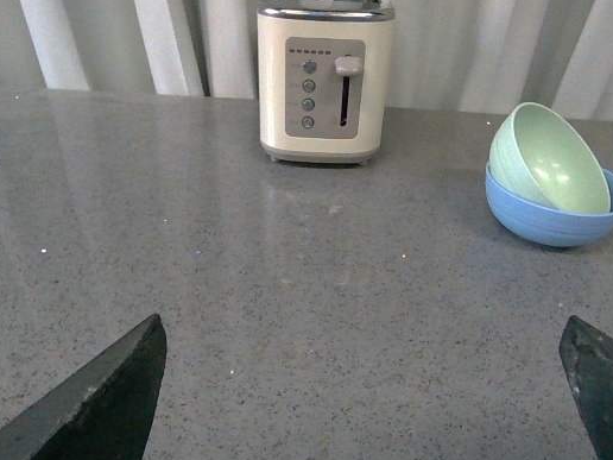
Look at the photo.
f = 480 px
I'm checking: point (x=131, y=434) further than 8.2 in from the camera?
No

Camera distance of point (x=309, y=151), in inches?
22.1 in.

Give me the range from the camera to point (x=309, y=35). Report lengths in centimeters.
It's roughly 49.2 cm from the lens.

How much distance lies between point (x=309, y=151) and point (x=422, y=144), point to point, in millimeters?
My estimate is 196 mm.

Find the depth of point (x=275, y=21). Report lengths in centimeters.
Its depth is about 48.8 cm.

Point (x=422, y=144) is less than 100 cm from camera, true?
Yes

